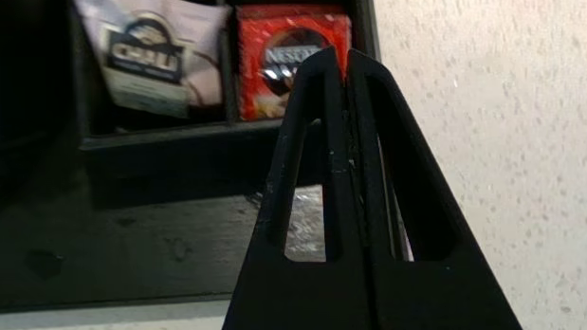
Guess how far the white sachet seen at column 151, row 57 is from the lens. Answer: 0.330 metres
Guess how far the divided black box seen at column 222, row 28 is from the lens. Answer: 0.328 metres
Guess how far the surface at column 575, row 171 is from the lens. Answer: 0.399 metres
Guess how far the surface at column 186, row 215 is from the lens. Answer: 0.378 metres
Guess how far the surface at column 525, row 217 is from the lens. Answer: 0.391 metres
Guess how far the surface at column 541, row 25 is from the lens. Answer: 0.421 metres
